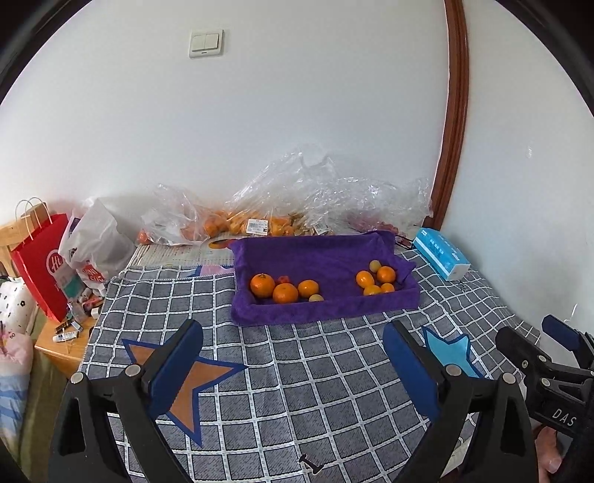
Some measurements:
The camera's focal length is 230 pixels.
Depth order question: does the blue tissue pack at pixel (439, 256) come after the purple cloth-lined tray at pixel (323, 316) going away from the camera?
Yes.
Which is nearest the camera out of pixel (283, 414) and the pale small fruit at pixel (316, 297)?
Pixel (283, 414).
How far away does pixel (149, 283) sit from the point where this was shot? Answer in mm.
380mm.
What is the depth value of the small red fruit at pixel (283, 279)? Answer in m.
0.409m.
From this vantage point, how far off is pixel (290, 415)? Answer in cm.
22.5cm.
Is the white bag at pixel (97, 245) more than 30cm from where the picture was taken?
Yes.
